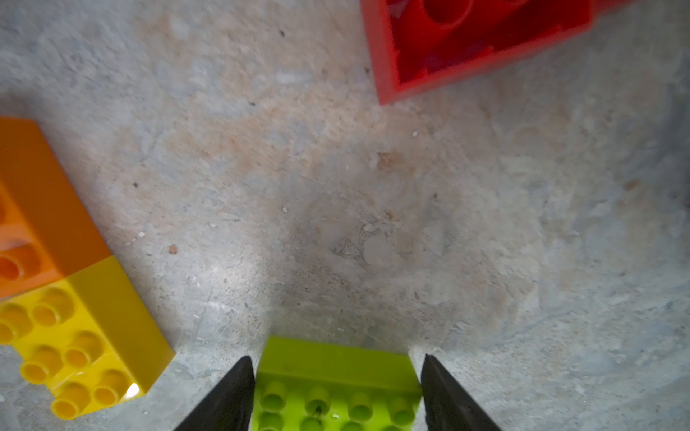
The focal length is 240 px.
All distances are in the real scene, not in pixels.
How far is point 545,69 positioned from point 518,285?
0.248 ft

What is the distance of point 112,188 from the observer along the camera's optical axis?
89 mm

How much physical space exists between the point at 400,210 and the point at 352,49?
0.176 feet

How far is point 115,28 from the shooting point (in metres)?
0.08

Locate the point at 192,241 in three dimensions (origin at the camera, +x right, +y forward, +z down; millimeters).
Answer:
(-56, 94, 5)

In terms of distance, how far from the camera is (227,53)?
0.08 m

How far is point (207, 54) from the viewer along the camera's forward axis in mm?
78

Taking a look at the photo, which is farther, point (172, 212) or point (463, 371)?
point (463, 371)

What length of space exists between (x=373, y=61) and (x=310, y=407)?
0.11 meters

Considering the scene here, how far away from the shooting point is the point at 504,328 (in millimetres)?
107

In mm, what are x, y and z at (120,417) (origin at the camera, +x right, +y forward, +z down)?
(-104, 117, 86)

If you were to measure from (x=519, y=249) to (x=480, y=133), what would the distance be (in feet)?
0.15

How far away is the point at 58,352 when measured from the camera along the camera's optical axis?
3.27 inches

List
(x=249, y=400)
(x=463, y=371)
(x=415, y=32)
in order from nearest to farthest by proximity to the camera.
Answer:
(x=415, y=32) → (x=249, y=400) → (x=463, y=371)

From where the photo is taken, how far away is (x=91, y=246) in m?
0.09

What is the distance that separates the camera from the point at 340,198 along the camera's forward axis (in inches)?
3.58

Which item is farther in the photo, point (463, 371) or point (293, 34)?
point (463, 371)
